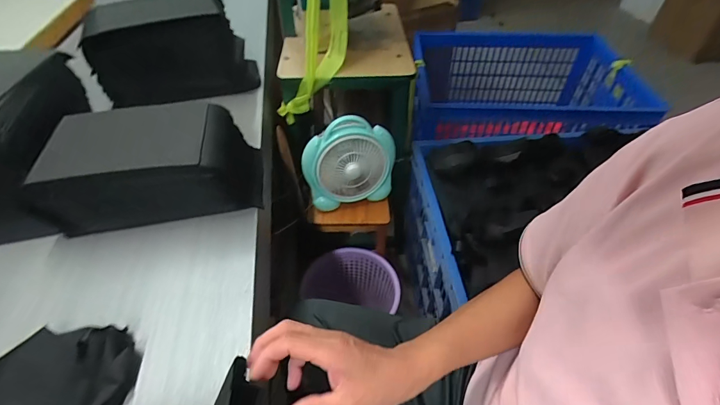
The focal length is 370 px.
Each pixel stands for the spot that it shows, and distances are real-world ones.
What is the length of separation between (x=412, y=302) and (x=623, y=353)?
3.494 feet

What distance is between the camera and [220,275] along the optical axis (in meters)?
0.514

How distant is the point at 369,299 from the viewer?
1.138 meters

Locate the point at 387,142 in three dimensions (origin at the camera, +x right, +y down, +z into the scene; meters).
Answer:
(0.069, -0.151, 0.924)

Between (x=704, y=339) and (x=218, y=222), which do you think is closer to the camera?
(x=704, y=339)

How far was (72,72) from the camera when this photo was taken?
674 millimetres

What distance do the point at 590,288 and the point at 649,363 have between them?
0.213 ft

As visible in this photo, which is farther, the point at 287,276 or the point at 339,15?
the point at 287,276

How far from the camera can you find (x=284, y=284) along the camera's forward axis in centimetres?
107.6

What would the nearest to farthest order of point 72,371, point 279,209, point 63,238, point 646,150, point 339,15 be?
point 646,150 → point 72,371 → point 63,238 → point 339,15 → point 279,209

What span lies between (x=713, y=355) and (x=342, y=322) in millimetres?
457

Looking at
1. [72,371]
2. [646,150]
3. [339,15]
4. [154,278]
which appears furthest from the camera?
[339,15]

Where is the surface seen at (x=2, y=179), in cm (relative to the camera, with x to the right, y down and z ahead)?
(-55.4, -3.6, 56.9)

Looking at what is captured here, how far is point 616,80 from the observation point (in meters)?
1.417

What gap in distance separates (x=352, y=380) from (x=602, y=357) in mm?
190

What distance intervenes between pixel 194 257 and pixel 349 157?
483 millimetres

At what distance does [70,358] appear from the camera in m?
0.432

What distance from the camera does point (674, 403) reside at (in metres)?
0.184

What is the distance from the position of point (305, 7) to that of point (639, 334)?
89.9 cm

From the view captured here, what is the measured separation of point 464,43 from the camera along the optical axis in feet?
5.418

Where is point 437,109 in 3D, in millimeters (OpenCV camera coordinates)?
(260, -312, 1236)

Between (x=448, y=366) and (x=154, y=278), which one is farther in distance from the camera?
(x=154, y=278)

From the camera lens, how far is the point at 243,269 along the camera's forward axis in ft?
1.716
